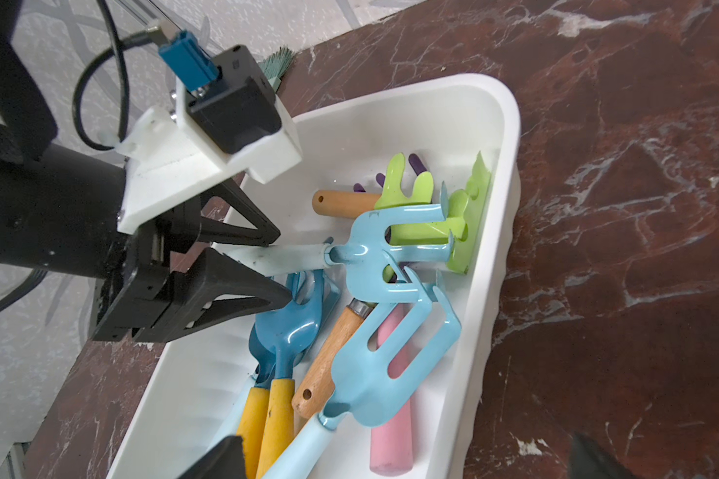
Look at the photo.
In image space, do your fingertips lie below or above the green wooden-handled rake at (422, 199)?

below

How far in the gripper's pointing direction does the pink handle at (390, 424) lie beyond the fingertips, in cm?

~7.1 centimeters

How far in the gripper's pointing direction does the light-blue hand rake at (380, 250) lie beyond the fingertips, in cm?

~14.3 centimeters

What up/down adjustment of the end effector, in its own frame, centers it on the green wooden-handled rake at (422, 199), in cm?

2.2 centimeters up

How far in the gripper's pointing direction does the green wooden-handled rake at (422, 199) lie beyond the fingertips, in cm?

~16.0 centimeters

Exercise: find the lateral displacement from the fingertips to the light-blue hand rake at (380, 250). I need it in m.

0.017 meters to the left

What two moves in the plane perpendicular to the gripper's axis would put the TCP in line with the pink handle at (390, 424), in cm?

0.9 centimeters to the left and 7.9 centimeters down

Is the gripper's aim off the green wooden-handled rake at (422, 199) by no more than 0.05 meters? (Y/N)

Y

